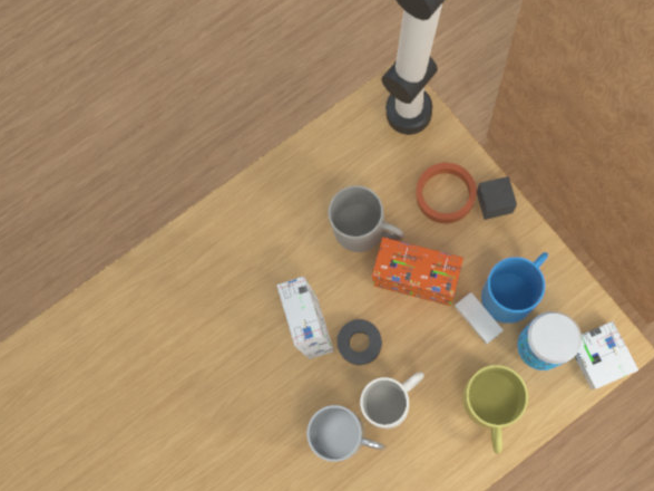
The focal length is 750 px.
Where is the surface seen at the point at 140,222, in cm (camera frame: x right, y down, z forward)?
(-51.9, -6.3, 212.6)

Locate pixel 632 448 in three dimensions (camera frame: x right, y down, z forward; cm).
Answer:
(75.9, 50.3, 184.1)

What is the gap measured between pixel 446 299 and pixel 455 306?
39 mm

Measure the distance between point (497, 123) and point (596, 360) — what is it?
3.223 ft

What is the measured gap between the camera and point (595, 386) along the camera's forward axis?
3.589ft

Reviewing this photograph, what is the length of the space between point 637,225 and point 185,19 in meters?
1.430

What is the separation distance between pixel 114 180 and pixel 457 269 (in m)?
1.344

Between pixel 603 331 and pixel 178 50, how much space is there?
1.588 m

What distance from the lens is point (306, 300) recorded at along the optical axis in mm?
1031

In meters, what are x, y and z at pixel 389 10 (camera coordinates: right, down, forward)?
(0.184, -0.690, 2.218)

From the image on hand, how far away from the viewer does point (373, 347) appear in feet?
3.778

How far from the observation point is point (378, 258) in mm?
1125

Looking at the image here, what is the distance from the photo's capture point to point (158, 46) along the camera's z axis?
2264 millimetres

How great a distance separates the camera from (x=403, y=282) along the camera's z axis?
3.647 feet

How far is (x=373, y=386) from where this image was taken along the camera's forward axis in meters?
1.096

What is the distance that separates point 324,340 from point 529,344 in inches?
11.30

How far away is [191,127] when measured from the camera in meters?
2.185

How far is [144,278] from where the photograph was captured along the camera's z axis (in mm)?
1237
